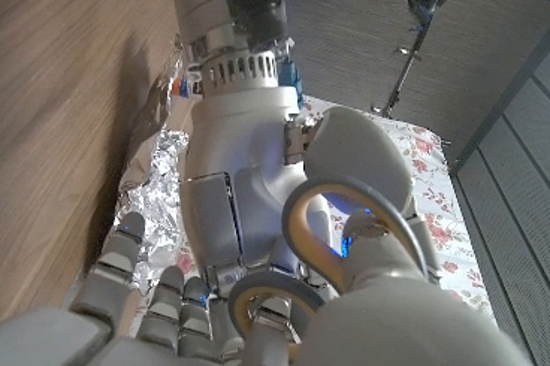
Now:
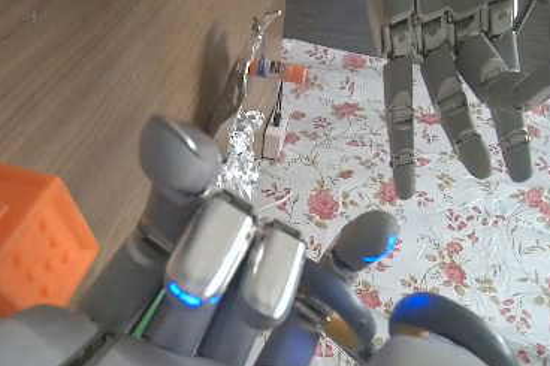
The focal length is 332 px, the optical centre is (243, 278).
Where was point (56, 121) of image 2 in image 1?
out of view
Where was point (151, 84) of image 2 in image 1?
[56, 90]
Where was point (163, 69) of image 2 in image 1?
[72, 75]
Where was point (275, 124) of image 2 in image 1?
hidden
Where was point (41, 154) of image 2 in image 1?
out of view
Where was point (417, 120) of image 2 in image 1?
hidden
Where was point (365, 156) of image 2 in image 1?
hidden
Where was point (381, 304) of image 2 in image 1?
hidden
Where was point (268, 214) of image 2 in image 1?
hidden
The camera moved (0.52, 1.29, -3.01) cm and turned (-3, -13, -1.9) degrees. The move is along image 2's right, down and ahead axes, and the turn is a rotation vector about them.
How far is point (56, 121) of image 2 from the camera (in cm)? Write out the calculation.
Same point in image 1: out of view, so can't triangulate
Depth ≈ 21.5 cm
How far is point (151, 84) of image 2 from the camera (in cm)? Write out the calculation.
Same point in image 1: (56, 90)
Lens distortion: small, but non-square pixels can throw off triangulation
Depth ≈ 31.2 cm
